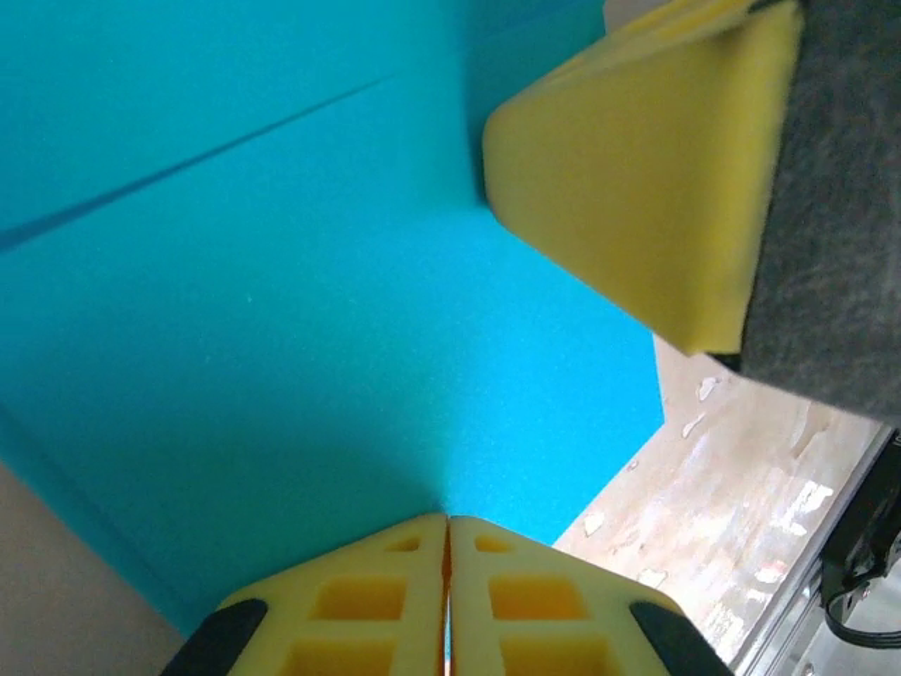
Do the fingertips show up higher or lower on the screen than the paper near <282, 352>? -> lower
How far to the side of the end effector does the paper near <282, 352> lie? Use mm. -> left by 20
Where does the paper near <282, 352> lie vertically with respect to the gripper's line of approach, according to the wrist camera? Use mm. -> up by 42
